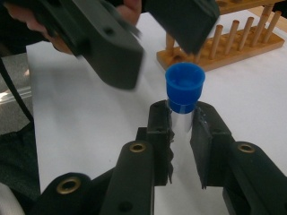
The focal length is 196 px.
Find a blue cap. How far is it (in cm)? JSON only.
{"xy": [185, 84], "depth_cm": 6.9}
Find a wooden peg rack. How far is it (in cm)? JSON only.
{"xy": [222, 49], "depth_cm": 34.3}
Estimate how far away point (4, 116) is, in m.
1.078
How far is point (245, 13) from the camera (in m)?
0.471
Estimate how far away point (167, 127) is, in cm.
7.7
